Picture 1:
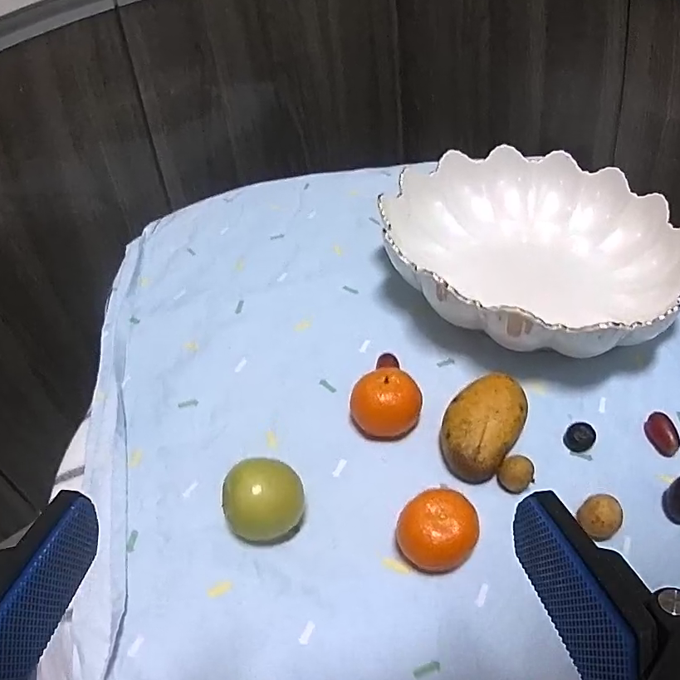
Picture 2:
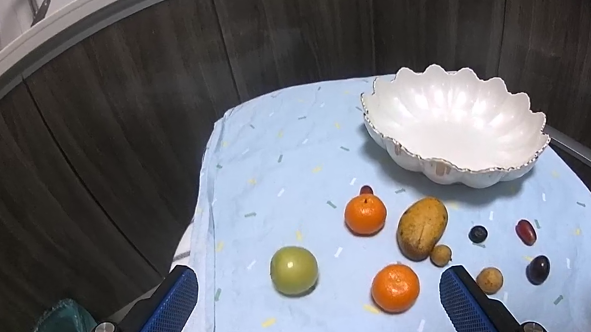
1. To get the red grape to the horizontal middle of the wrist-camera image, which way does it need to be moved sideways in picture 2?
left
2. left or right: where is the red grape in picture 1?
right
